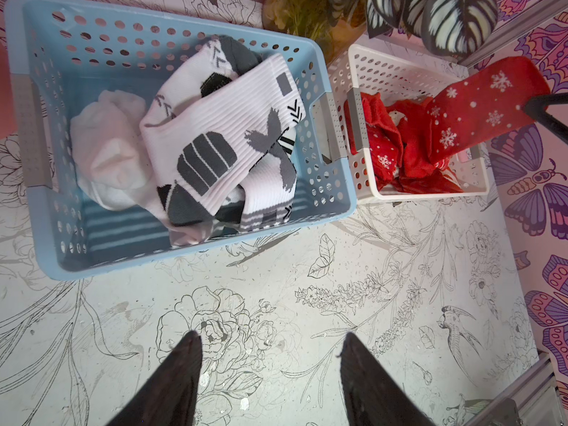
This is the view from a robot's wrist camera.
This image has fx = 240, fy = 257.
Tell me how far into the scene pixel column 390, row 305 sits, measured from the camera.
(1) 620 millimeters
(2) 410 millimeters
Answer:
2
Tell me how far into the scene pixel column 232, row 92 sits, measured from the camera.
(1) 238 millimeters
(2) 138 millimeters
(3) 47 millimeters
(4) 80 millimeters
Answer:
1
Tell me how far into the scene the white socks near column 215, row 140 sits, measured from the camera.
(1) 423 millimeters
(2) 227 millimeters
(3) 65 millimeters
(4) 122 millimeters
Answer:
2
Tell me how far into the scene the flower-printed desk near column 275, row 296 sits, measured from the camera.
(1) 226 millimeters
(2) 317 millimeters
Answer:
2
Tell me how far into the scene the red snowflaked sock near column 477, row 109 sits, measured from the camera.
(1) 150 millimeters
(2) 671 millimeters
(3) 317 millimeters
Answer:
3
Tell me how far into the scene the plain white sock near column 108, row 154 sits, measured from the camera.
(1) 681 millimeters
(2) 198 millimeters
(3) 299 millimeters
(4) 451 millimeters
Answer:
2
